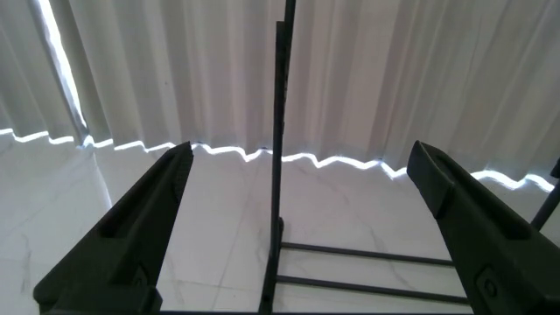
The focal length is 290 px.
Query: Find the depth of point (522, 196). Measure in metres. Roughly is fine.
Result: 1.3 meters
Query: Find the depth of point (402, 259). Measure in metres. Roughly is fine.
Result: 1.0 meters
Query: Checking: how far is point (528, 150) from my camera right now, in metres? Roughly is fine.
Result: 1.4 meters
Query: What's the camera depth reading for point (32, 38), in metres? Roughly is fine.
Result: 1.2 meters
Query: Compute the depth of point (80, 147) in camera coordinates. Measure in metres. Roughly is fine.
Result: 1.4 meters
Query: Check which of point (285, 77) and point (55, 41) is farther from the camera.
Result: Point (55, 41)
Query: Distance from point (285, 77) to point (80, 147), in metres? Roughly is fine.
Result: 1.3 meters
